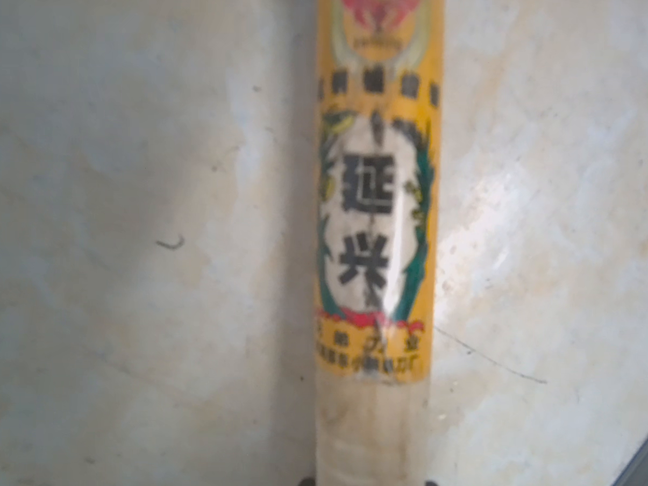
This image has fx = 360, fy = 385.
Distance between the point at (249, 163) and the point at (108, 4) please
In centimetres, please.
3.4cm

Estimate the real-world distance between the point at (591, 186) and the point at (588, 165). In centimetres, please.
0.5cm

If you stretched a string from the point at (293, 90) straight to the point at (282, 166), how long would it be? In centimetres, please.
1.4cm

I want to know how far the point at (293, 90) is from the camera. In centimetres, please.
7.7cm

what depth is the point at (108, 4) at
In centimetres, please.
7.3cm

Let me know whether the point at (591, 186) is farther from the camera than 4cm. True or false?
True

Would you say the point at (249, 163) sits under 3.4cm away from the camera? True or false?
False

